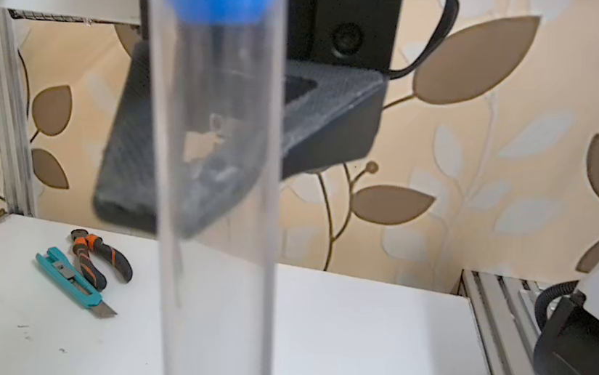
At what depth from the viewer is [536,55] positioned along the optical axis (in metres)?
0.626

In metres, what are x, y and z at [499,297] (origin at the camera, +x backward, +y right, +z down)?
(-0.676, 0.244, 0.129)

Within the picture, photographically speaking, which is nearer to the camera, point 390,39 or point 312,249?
point 390,39

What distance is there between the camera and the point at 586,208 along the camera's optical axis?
26.76 inches

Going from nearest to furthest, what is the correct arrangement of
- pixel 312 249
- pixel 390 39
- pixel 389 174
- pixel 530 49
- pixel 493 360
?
pixel 390 39
pixel 493 360
pixel 530 49
pixel 389 174
pixel 312 249

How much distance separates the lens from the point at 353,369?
1.738 ft

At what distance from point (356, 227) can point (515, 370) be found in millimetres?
257

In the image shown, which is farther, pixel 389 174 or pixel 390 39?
pixel 389 174

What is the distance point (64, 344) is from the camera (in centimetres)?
50.1

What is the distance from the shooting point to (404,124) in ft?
2.211

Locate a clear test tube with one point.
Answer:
[214, 198]

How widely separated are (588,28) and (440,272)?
0.335m

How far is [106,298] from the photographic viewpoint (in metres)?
0.578

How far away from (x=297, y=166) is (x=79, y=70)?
719 mm

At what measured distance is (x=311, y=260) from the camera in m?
0.764

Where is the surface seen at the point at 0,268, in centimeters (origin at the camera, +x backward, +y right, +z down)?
(-60.4, -40.5, 10.3)

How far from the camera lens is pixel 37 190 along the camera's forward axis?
2.603 ft

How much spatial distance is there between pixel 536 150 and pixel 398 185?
168mm
